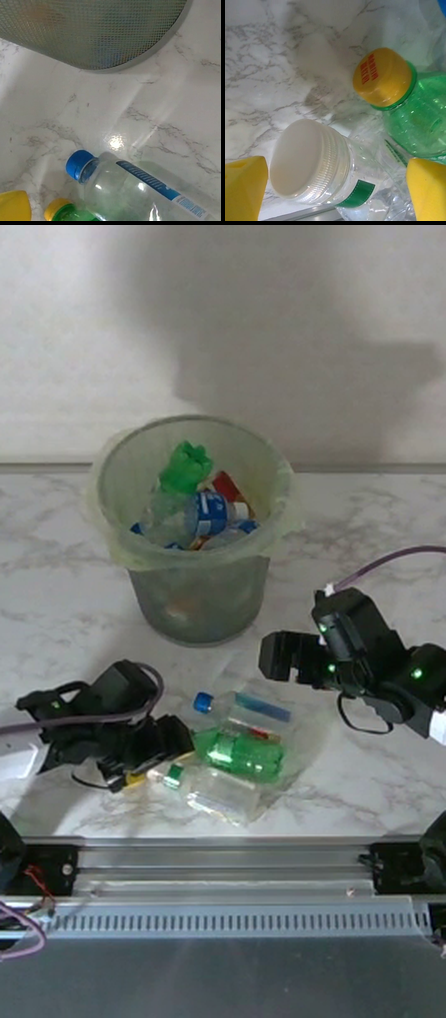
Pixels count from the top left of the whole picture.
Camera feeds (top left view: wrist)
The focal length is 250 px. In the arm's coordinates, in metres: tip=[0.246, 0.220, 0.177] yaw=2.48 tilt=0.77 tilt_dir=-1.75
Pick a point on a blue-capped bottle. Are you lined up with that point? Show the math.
Blue-capped bottle: pixel (148, 199)
Spot straight below the gripper: (214, 182)
Gap right in the picture: about -0.050 m
Gap up in the picture: about -0.012 m
Picture right, in the arm's axes = (cos(yaw), sin(yaw)) = (cos(2.48), sin(2.48)) = (-0.789, 0.614)
Picture up, in the arm's axes = (-sin(yaw), cos(yaw)) = (-0.614, -0.789)
Move = gap right * picture right + gap up * picture up = -0.050 * (-0.789, 0.614) + (-0.012) * (-0.614, -0.789) = (0.047, -0.021) m
New position = tip + move = (0.246, 0.220) + (0.047, -0.021) = (0.293, 0.199) m
Distance to move = sqrt(0.047^2 + (-0.021)^2) = 0.051 m
Lined up (within 0.02 m)? 0.051 >= 0.02, so no
